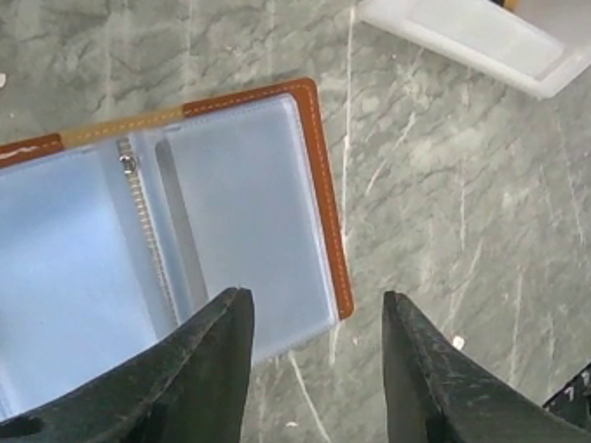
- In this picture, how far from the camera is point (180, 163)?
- 24.1 cm
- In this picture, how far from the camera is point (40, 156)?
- 21.9 cm
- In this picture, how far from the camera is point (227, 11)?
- 25.6 cm
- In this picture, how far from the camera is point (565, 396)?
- 40.7 cm
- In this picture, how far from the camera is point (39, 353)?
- 22.0 cm
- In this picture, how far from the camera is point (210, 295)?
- 25.2 cm
